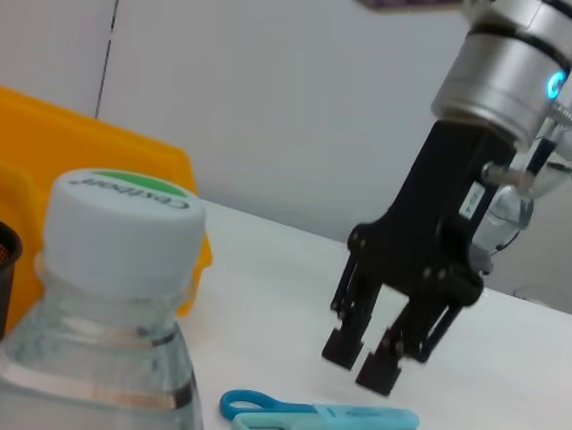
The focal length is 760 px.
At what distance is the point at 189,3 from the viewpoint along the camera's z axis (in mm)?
809

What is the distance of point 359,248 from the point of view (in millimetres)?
403

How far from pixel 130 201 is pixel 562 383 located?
0.517 m

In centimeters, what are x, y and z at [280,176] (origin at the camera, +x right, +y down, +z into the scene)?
(-0.6, -4.2, 84.5)

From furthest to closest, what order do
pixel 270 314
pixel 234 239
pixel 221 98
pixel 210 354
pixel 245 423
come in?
pixel 221 98, pixel 234 239, pixel 270 314, pixel 210 354, pixel 245 423

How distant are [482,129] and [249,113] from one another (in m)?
0.475

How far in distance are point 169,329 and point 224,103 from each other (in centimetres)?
68.7

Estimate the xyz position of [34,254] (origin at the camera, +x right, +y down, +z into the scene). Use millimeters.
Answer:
(-118, 19, 354)

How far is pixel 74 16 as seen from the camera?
29.15 inches

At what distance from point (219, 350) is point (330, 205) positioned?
37.8 centimetres

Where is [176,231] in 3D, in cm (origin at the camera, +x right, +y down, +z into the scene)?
(-2.1, 0.3, 14.7)

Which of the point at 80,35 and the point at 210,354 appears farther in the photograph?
the point at 80,35

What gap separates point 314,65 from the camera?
807mm

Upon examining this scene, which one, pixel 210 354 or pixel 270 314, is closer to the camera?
pixel 210 354

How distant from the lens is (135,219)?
0.465ft

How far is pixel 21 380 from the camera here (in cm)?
15.2

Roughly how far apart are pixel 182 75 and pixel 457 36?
0.292 m

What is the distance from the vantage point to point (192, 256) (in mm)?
155

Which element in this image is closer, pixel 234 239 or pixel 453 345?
pixel 453 345

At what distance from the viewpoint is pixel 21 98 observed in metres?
0.502

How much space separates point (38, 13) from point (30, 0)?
0.018 metres

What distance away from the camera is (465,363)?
1.891ft

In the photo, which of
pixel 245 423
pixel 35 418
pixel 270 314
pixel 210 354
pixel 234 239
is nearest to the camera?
pixel 35 418
